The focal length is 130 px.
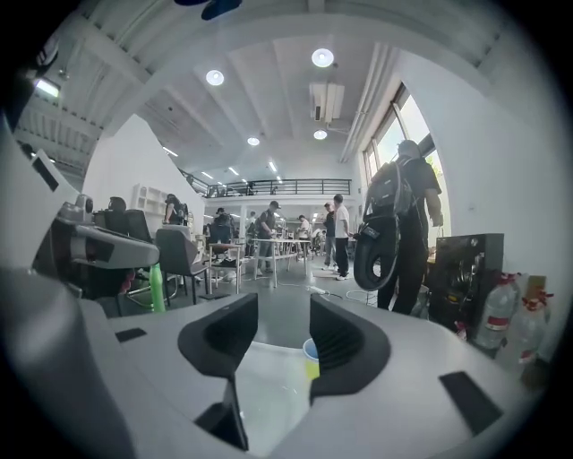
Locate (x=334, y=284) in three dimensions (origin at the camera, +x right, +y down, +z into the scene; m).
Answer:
(0.839, 1.019, 2.229)

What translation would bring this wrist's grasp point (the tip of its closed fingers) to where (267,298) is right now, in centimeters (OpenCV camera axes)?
(-26.1, 89.7, 158.0)

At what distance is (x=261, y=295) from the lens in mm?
1755

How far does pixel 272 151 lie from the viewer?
6.090 meters

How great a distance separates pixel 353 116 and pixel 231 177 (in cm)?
642.9

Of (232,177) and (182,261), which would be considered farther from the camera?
(232,177)

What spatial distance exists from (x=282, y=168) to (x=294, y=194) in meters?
1.566

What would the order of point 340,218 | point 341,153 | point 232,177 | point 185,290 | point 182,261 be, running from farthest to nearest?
point 232,177 > point 341,153 > point 340,218 > point 185,290 > point 182,261

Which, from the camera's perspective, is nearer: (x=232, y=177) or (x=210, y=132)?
(x=210, y=132)

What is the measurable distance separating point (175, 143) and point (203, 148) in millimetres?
1673

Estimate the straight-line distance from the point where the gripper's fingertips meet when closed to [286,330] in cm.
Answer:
127.4

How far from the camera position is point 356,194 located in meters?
5.106

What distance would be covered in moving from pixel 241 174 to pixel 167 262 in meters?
6.848

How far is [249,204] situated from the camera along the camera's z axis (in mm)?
6240

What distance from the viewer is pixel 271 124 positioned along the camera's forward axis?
194.70 inches

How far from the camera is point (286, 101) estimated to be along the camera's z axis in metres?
3.846

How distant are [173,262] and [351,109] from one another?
6.187 metres

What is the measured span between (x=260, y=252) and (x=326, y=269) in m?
1.853

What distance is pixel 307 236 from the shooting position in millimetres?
4421

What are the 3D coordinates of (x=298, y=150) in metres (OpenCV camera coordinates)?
(0.546, -3.706, 5.963)

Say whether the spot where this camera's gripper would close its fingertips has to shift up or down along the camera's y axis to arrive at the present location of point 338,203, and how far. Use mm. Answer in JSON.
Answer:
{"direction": "up", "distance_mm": 534}

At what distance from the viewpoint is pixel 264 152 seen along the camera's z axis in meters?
6.173

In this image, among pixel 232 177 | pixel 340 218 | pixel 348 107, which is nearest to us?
pixel 340 218

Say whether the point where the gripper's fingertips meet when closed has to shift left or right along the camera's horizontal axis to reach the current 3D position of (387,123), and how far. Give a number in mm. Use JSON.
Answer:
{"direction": "right", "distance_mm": 2956}

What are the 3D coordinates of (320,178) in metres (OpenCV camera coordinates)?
(1.536, -2.270, 6.023)

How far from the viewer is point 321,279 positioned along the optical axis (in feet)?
8.343
